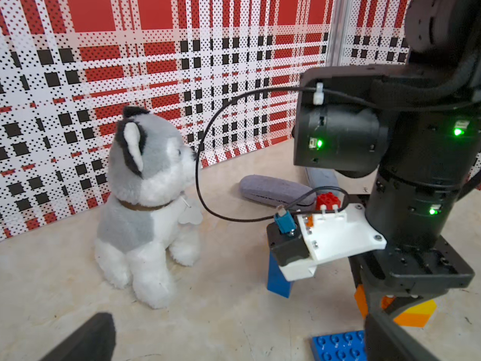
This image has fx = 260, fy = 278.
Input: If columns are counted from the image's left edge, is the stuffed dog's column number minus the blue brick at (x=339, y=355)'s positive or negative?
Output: negative
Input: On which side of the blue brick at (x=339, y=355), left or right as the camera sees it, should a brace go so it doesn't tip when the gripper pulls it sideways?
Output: left
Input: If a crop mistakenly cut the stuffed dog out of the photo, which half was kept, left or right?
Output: right
